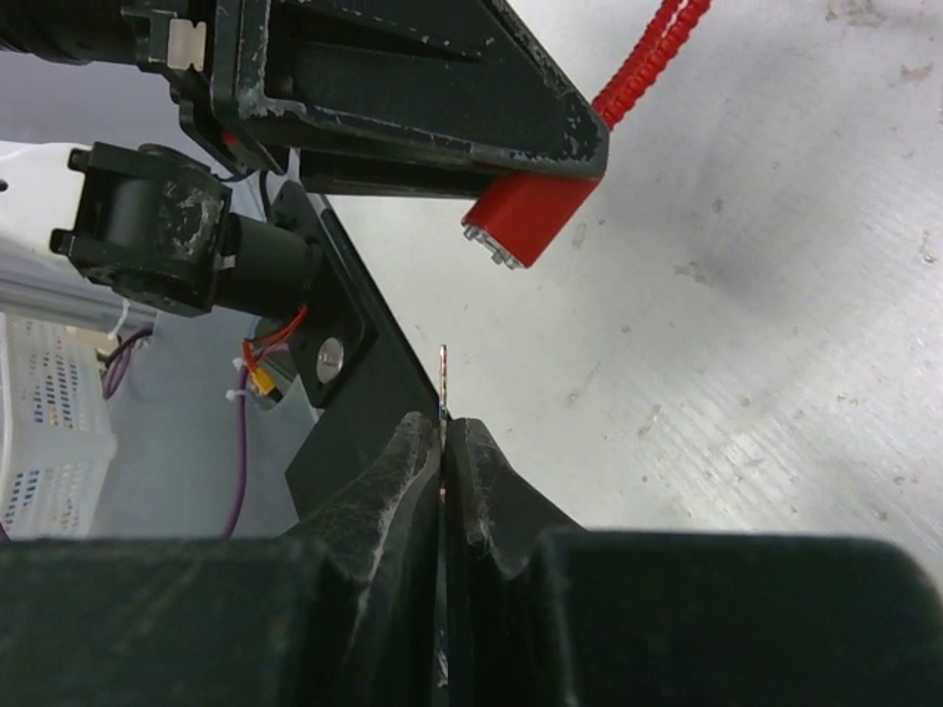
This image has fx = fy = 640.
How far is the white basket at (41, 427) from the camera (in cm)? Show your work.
Real size ~ 10.5 cm
Opposite edges: (6, 426), (110, 429)
Size in the image = sqrt((110 - 6)**2 + (429 - 426)**2) = 104 px
Distance from the camera = focal length * real size / size in the image = 640 * 10.5 / 104 = 64.6 cm
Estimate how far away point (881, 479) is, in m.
0.180
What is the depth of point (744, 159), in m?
0.231
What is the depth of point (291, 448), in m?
0.432
